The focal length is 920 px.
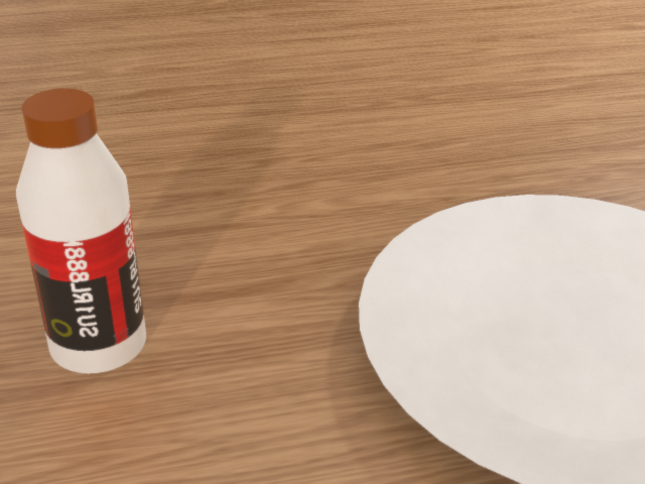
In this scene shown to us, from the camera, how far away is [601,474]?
15.47 inches

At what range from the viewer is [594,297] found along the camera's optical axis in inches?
19.79

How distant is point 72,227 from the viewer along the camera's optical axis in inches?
15.84

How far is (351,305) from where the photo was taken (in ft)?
1.64

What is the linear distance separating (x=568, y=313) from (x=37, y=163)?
28.1 centimetres

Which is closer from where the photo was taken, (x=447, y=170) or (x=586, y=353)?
(x=586, y=353)

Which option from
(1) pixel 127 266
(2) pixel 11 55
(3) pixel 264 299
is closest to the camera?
(1) pixel 127 266

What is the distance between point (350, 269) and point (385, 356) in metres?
0.09

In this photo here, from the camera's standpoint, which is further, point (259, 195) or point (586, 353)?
point (259, 195)

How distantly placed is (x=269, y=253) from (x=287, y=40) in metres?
0.29

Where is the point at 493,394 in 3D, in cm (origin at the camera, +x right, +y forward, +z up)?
(8.2, 44.3, -7.3)

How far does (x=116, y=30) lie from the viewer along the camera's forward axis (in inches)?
30.77

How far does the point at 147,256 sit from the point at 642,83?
421 millimetres

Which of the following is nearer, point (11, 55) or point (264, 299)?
point (264, 299)

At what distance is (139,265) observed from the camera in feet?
1.72

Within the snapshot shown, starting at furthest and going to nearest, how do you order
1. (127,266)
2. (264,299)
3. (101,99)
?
1. (101,99)
2. (264,299)
3. (127,266)

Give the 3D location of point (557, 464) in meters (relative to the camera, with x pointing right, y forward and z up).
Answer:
(0.101, 0.397, -0.096)

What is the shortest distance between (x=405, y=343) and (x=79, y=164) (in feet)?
0.59

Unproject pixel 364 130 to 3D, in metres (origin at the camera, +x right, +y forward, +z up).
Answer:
(0.030, 0.653, 0.079)

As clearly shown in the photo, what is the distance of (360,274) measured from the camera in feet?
1.71

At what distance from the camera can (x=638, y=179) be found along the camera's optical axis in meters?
0.61

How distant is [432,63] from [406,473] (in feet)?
1.37

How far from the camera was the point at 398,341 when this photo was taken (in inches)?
17.98
